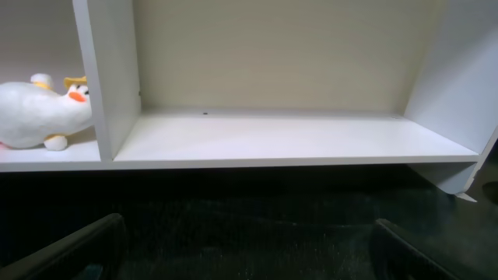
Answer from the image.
gripper advance to level with the goose at x=39, y=112 (centimeters): 18
lateral gap to the goose at x=39, y=112 (centimeters; positive means left): 23
